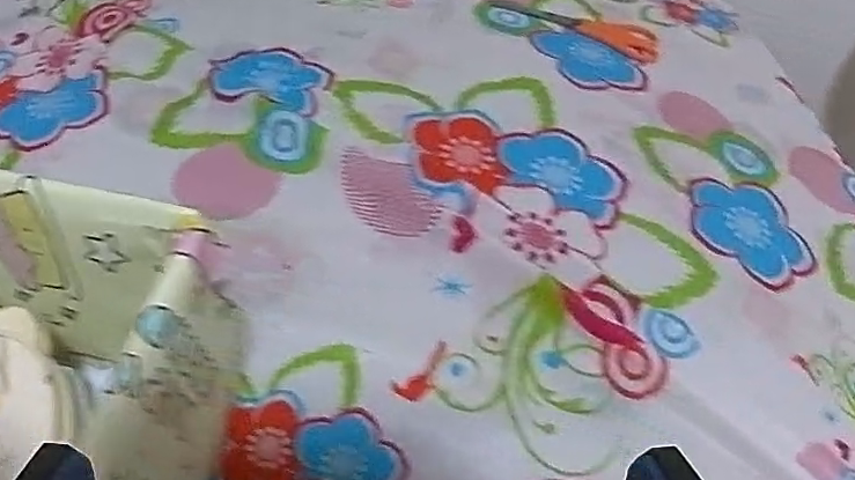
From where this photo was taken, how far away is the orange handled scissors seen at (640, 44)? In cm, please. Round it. 47 cm
